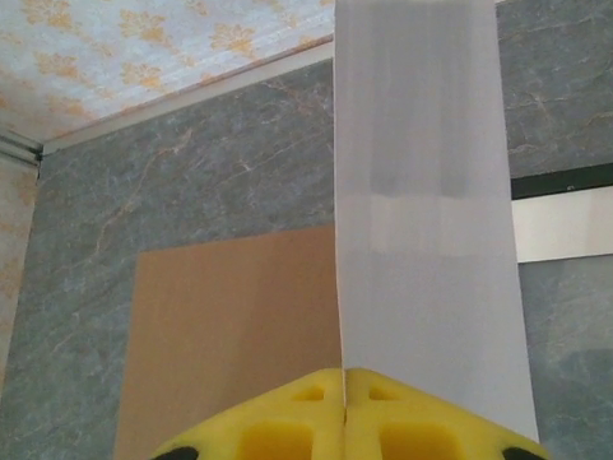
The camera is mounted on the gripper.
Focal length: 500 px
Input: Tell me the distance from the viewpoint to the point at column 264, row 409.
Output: About 7.6 cm
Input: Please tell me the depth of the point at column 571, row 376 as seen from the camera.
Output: About 34.1 cm
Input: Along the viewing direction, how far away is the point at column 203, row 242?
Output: About 55.2 cm
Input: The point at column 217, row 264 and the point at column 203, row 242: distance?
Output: About 3.5 cm
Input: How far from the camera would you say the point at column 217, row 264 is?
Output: About 53.2 cm
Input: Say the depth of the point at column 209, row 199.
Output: About 56.3 cm
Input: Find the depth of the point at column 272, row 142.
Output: About 53.7 cm
